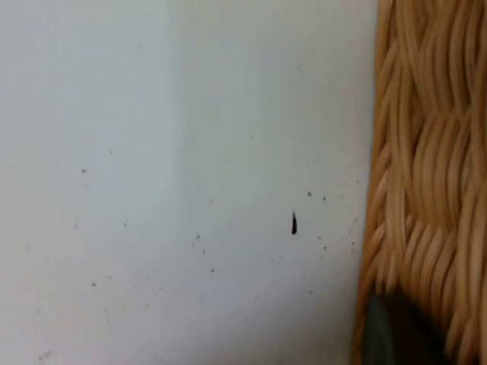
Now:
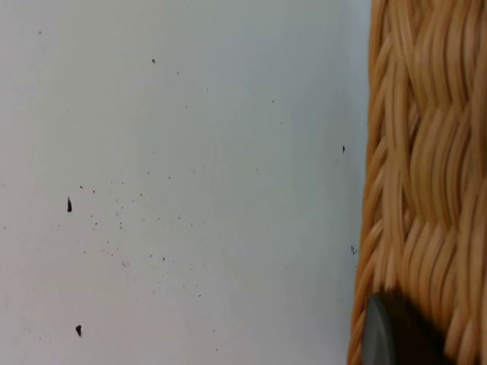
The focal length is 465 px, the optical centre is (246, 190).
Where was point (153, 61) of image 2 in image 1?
out of view
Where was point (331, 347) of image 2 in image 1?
out of view
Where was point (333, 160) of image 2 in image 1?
out of view
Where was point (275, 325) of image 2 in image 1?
out of view
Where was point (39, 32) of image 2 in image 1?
out of view
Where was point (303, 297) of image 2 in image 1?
out of view
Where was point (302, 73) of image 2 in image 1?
out of view
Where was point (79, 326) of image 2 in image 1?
out of view
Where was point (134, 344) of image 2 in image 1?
out of view
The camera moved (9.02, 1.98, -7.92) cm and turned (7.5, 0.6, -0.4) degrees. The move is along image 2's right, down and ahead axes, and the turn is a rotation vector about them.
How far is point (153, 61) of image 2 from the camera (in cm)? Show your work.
Match in image 1: out of view, so can't triangulate
Depth by eye ≈ 22.2 cm
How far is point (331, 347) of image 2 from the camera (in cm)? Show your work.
Match in image 1: out of view, so can't triangulate
Depth by eye ≈ 28.0 cm
